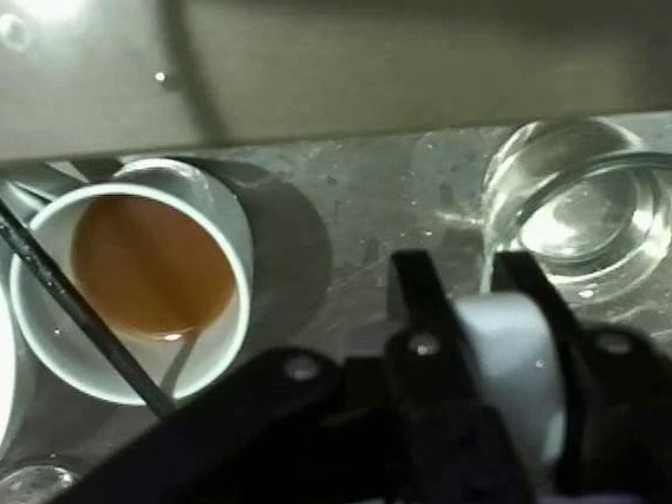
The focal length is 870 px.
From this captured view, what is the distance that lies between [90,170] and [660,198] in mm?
220

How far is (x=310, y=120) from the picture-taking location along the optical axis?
6.86 inches

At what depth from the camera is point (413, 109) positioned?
0.565ft

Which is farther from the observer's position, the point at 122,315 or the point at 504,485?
the point at 122,315

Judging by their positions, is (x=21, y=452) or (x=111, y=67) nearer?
(x=111, y=67)

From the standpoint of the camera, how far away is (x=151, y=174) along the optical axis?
1.132 ft

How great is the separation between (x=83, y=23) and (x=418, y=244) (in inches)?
8.93

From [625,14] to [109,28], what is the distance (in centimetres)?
10.0

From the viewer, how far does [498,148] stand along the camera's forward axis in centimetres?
35.6

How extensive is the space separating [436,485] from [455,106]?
98 mm

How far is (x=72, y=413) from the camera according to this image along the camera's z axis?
411 mm

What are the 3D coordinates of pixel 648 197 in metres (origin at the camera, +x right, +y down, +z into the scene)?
(0.121, -0.021, 0.338)

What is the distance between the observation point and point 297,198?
37.4cm

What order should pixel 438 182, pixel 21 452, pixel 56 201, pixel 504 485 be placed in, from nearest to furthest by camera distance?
pixel 504 485, pixel 56 201, pixel 438 182, pixel 21 452

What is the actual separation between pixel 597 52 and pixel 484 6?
2.3 cm

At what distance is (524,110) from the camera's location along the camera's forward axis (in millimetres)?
171

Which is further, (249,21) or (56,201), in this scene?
(56,201)

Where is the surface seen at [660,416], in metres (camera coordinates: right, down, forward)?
(0.038, 0.019, 0.104)

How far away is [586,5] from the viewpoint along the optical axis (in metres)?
0.165

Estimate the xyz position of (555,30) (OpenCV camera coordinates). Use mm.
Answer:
(42, -43, 166)

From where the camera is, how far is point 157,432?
4.20 inches

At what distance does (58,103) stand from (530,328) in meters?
0.105

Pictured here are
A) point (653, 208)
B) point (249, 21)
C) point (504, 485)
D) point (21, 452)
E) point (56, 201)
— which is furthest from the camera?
point (21, 452)
